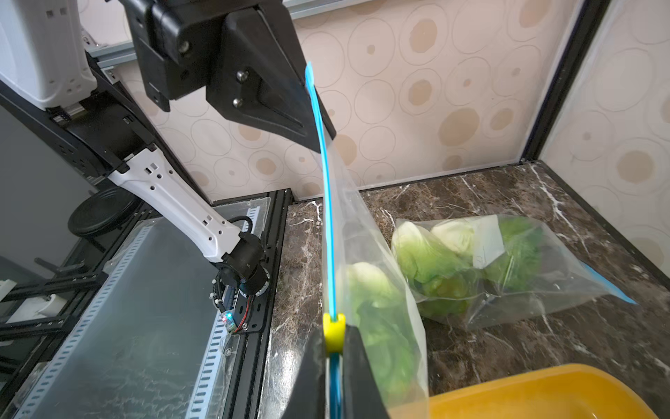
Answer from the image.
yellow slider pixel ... (334, 330)
